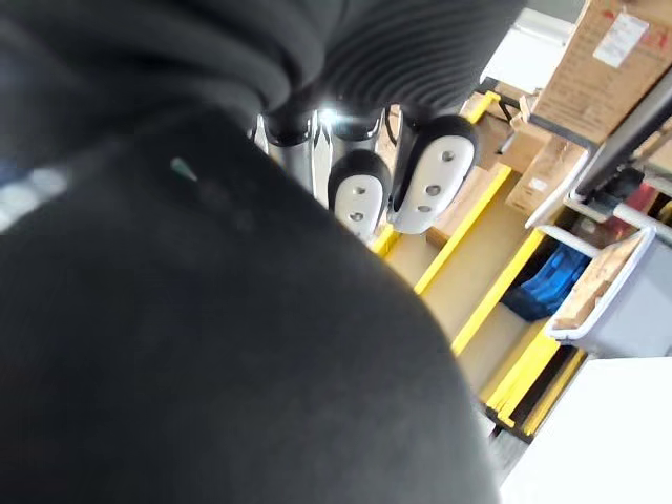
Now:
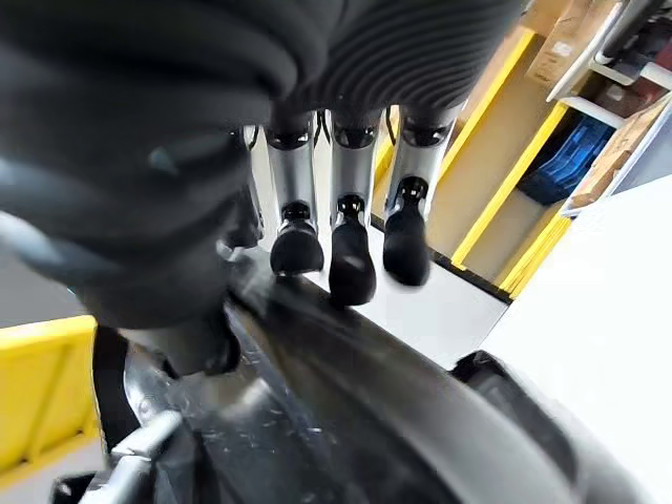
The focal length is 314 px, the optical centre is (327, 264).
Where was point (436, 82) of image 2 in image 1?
on the gripper
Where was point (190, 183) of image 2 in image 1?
on the gripper
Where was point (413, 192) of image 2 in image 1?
moved
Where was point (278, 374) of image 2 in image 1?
out of view
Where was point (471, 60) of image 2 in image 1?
on the gripper
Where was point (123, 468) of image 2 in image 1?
out of view
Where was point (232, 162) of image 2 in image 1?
on the gripper
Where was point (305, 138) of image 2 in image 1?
on the gripper
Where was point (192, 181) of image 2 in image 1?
on the gripper
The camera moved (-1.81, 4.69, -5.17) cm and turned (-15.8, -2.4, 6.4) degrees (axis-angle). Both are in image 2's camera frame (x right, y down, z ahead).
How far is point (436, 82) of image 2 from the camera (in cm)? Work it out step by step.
Same point in image 1: it moves with the camera, so can't triangulate
Estimated depth ≈ 6.6 cm
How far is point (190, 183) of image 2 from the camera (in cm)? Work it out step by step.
Same point in image 1: it moves with the camera, so can't triangulate
Estimated depth ≈ 6.1 cm
